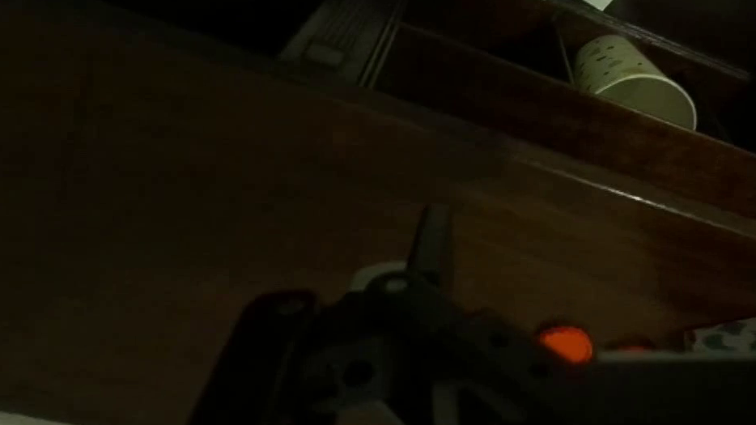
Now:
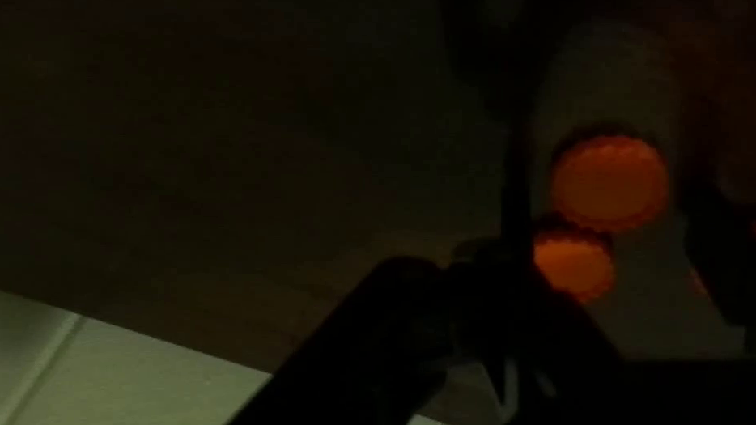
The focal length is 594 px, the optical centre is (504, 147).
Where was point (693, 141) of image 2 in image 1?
[599, 323]
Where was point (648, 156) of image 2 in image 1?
[578, 335]
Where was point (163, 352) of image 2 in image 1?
out of view
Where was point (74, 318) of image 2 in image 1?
out of view
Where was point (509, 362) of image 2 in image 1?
on the gripper
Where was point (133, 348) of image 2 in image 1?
out of view
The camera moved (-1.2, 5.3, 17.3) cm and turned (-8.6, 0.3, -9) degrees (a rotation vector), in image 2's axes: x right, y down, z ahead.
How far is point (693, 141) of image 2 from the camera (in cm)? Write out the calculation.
Match in image 1: (599, 323)
Lens distortion: small
Without the rotation = (599, 323) rotated by (8.6, -0.3, 9) degrees = (572, 242)
Parallax in x = 572 - 693 = -121 px
Pixels from centre = 572 - 504 = 68 px
Depth = (focal length * move right - pixels from centre * move ahead) / parallax = (594 * (-1.2) - 68 * 17.3) / (-121) = (-712.8 - 1176.4) / (-121) = -1889.2 / (-121) = 15.6 cm
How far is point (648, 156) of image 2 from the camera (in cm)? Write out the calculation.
Match in image 1: (578, 335)
Lens distortion: small
Without the rotation = (578, 335) rotated by (8.6, -0.3, 9) degrees = (550, 249)
Parallax in x = 550 - 648 = -98 px
Pixels from centre = 550 - 504 = 46 px
Depth = (focal length * move right - pixels from centre * move ahead) / parallax = (594 * (-1.2) - 46 * 17.3) / (-98) = (-712.8 - 795.8) / (-98) = -1508.6 / (-98) = 15.4 cm
